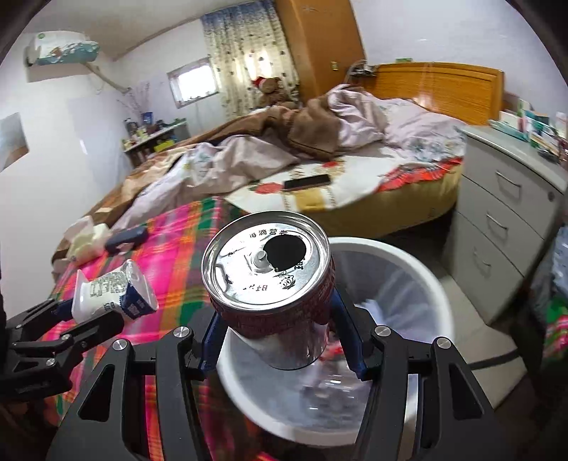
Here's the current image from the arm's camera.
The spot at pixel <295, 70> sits 190.2 centimeters from the camera.
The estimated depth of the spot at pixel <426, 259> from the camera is 76.7 centimeters.
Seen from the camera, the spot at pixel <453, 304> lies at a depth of 57.8 centimeters.
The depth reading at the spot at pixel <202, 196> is 71.1 centimeters.
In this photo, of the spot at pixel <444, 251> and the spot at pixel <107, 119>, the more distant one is the spot at pixel <107, 119>.
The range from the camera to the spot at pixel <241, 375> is 17.5 centimeters.
